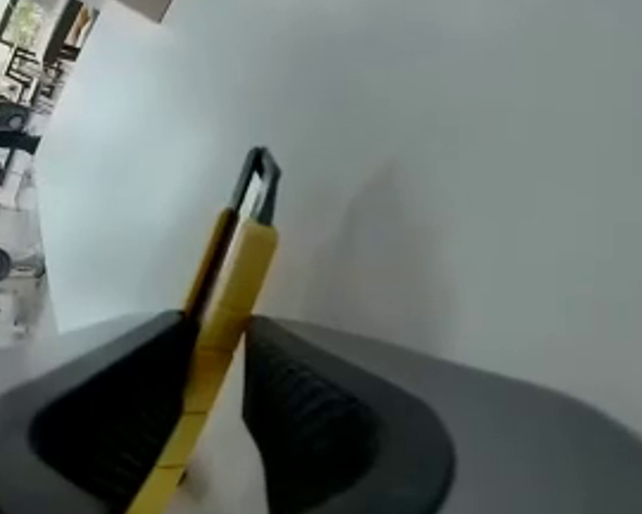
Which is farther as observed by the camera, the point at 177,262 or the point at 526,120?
the point at 177,262

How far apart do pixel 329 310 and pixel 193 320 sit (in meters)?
0.04

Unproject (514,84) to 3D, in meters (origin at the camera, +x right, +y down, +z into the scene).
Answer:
(0.057, -0.044, 0.092)

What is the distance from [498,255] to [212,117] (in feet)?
0.46

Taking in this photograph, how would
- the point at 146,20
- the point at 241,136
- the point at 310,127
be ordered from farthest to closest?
1. the point at 146,20
2. the point at 241,136
3. the point at 310,127

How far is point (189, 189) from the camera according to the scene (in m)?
0.17

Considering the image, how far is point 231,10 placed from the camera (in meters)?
0.17

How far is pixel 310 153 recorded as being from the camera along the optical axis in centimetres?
13.0

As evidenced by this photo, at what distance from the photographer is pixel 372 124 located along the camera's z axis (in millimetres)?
117

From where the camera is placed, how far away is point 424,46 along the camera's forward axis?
106 mm

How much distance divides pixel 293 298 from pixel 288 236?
0.87 inches

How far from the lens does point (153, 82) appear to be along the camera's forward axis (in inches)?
8.24

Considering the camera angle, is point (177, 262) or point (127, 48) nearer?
point (177, 262)

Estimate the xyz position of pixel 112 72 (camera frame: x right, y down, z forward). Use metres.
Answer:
(-0.189, -0.164, 0.262)

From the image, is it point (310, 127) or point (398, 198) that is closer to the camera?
point (398, 198)

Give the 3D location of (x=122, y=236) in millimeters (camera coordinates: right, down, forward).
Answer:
(-123, -7, 206)

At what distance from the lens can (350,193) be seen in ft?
0.39

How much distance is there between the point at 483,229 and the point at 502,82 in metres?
0.04

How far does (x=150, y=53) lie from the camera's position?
0.22 metres

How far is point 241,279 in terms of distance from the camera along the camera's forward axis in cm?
10.1

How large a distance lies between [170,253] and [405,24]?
14.9 cm

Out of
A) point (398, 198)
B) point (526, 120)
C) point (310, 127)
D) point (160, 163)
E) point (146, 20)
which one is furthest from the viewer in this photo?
point (146, 20)

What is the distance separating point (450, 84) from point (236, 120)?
97mm
